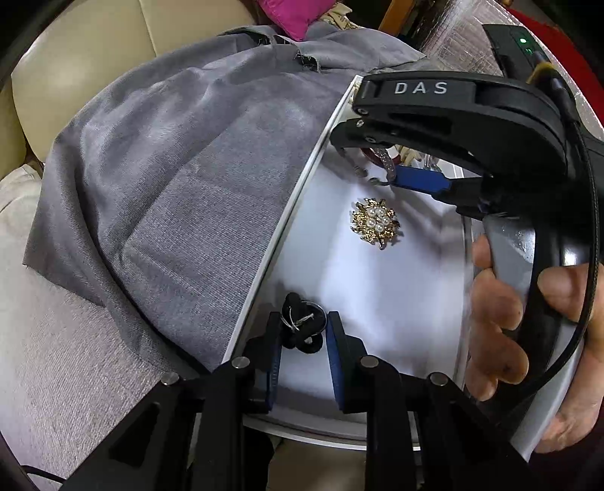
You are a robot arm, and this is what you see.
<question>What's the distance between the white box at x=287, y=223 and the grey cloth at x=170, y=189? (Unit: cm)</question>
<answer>Just about 11.2 centimeters.</answer>
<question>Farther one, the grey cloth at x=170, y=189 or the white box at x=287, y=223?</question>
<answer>It's the grey cloth.</answer>
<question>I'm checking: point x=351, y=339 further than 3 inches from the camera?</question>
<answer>Yes.</answer>
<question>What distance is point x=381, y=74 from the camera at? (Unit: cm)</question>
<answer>Somewhere near 6.8 centimeters.</answer>
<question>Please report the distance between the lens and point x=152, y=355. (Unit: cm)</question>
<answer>Somewhere near 13.5 centimeters.</answer>
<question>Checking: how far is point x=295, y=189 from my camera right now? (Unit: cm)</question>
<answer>About 12.2 centimeters.</answer>
